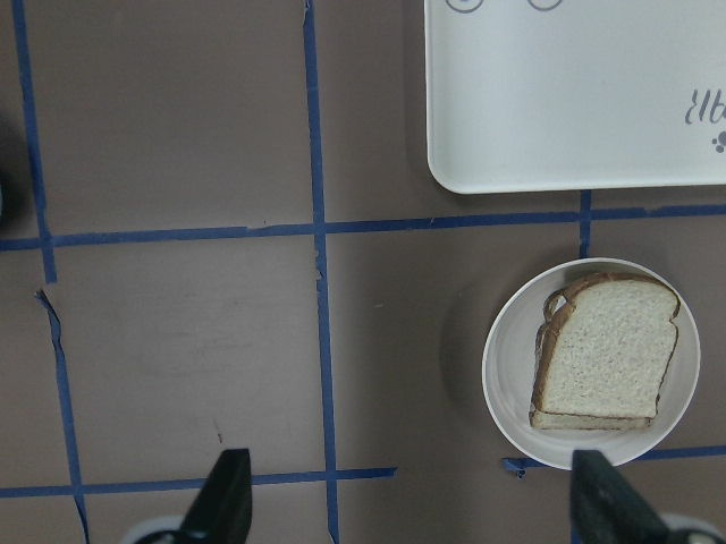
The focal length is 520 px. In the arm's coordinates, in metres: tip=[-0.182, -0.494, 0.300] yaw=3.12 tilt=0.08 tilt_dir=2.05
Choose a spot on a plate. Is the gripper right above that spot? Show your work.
Plate: pixel (507, 365)
Going straight down, the gripper lands at: (366, 278)
Offset right in the picture ≈ 0.125 m
Offset up in the picture ≈ -0.080 m
Picture right, in the arm's axes = (cos(yaw), sin(yaw)) = (cos(3.12), sin(3.12)) = (-1.000, 0.022)
Picture up, in the arm's axes = (-sin(yaw), cos(yaw)) = (-0.022, -1.000)
Move = offset right · picture right + offset up · picture up = 0.125 · (-1.000, 0.022) + (-0.080) · (-0.022, -1.000) = (-0.123, 0.083) m
New position = tip + move = (-0.182, -0.494) + (-0.123, 0.083) = (-0.305, -0.411) m
Distance to move = √((-0.123)² + 0.083²) = 0.148 m
Lined up (within 0.02 m)? 0.148 ≥ 0.02, so no
